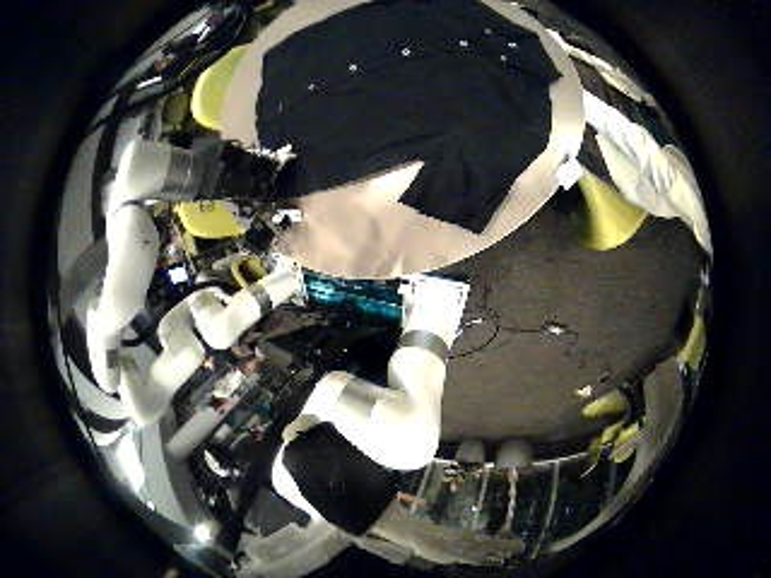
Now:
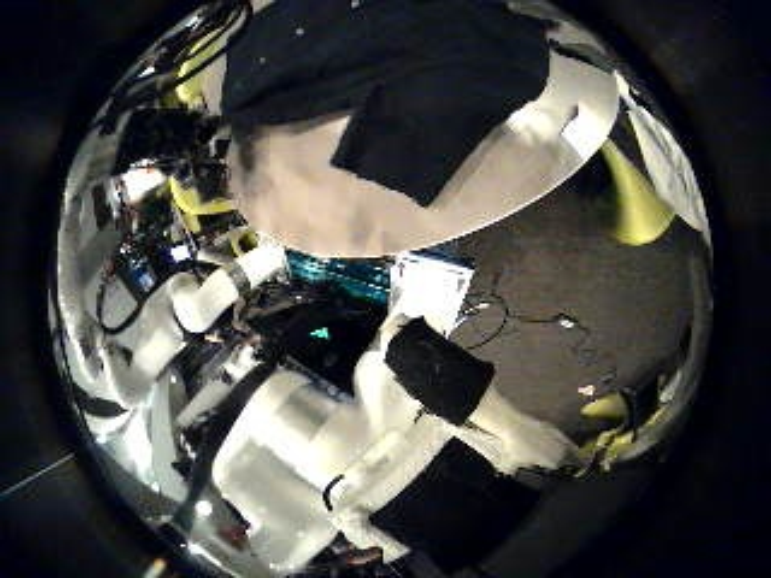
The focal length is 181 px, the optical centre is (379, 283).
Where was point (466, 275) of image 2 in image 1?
[464, 289]
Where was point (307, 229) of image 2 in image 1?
[335, 257]
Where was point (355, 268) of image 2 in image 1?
[370, 288]
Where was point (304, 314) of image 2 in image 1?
[325, 332]
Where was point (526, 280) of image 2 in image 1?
[514, 292]
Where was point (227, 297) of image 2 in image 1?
[253, 315]
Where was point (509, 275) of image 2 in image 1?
[497, 289]
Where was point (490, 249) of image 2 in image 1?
[481, 266]
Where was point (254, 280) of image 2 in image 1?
[276, 301]
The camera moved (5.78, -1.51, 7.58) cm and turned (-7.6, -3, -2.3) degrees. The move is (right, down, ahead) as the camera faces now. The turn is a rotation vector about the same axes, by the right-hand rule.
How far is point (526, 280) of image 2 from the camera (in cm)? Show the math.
Same point in image 1: (514, 292)
Lens distortion: too large to triangulate
Estimated depth ~ 81.1 cm
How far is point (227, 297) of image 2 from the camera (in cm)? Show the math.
Same point in image 1: (253, 315)
Lens distortion: too large to triangulate
Estimated depth ~ 36.1 cm
